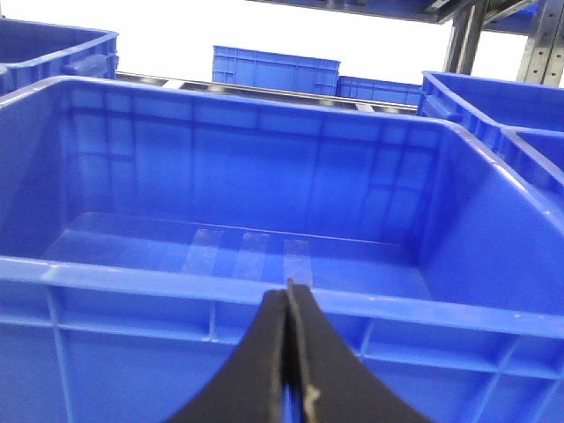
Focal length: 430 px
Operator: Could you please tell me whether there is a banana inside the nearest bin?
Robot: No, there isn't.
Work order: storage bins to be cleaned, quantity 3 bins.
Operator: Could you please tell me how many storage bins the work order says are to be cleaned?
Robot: The work order says 3 bins are to be cleaned.
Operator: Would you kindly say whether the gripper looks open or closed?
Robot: It looks closed.
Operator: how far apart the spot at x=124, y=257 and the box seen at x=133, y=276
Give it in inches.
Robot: 11.4
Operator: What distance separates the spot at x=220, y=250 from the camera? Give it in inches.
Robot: 19.1
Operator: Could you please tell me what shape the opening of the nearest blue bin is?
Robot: The opening of the nearest blue bin is roughly rectangular.
